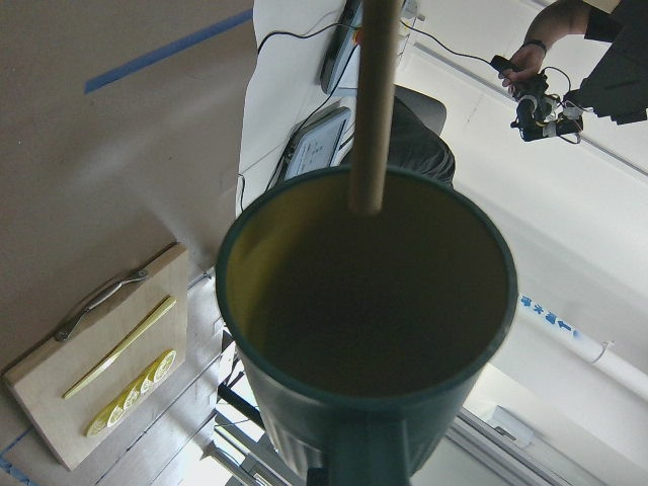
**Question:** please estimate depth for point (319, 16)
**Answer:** 77.8 cm

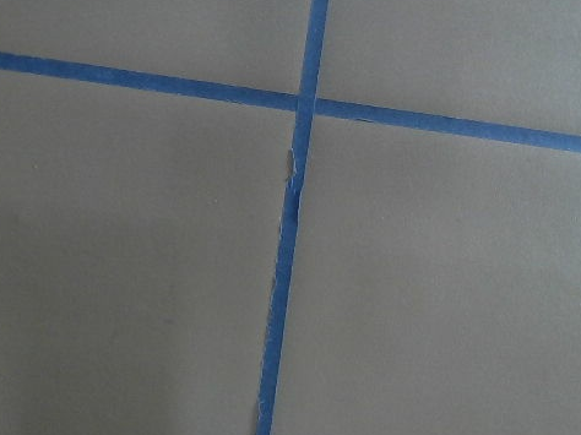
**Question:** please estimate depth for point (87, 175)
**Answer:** 33.2 cm

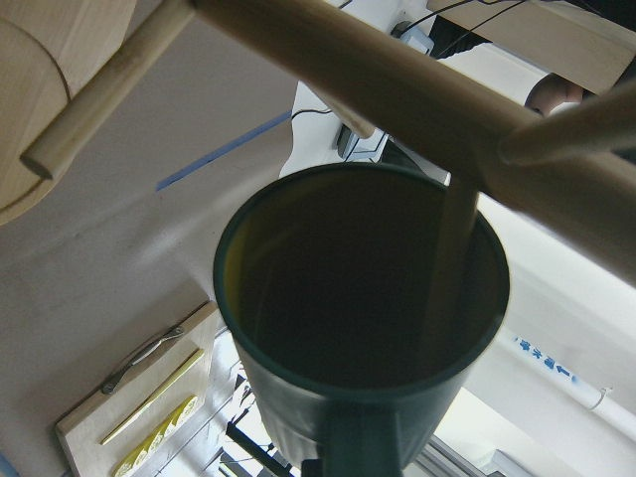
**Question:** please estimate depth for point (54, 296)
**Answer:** 37.4 cm

